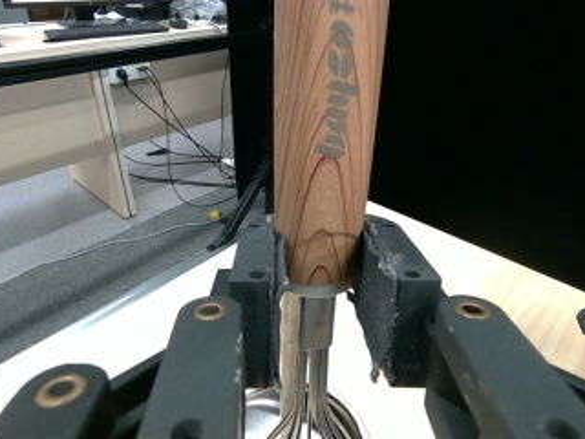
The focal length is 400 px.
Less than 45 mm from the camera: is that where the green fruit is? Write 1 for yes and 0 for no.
I don't see the green fruit anywhere in the frame.
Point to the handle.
x=322, y=165
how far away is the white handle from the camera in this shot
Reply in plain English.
I don't see a white handle.
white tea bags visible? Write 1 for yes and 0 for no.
0
